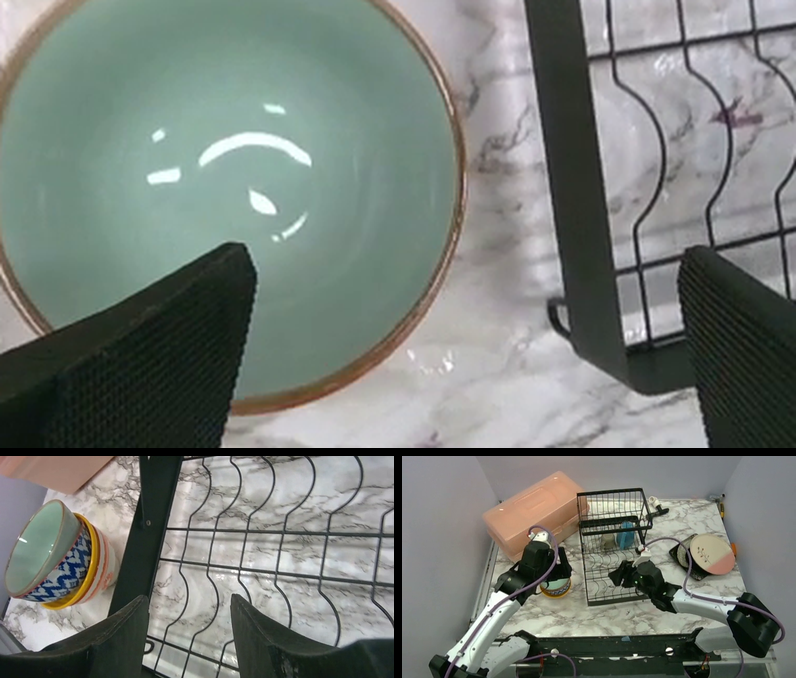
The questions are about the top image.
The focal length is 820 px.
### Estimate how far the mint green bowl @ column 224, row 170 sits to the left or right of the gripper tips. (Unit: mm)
left: 72

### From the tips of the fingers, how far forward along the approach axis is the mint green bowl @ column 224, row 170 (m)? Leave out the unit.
0.065

